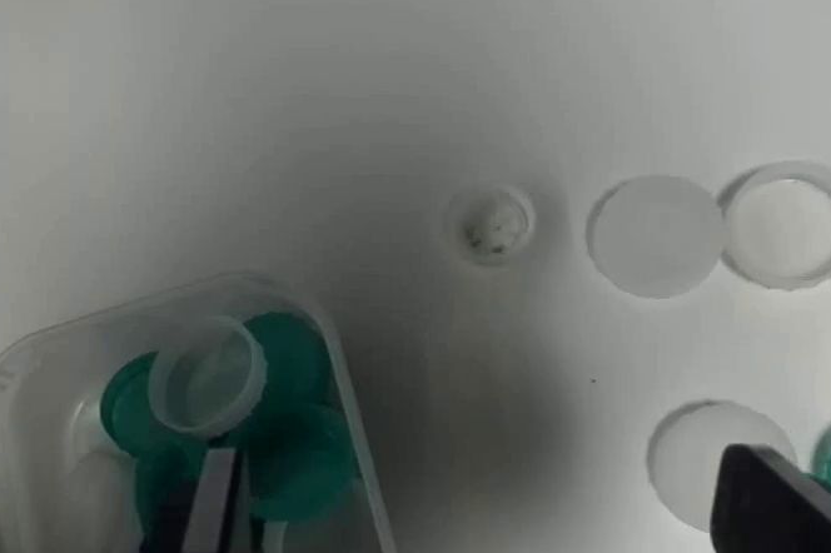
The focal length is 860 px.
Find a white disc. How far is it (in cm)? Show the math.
Position in the image: (692, 452)
Edge pixels: (657, 496), (761, 413)
Apparent span = √((761 − 657)² + (496 − 413)²) = 133 px
Real span ≈ 4.1 cm
Distance = focal length × real span ÷ apparent span = 860 × 4.1 ÷ 133 = 26.5 cm
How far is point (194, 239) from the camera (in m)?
0.316
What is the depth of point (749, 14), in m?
0.292
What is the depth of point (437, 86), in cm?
30.9
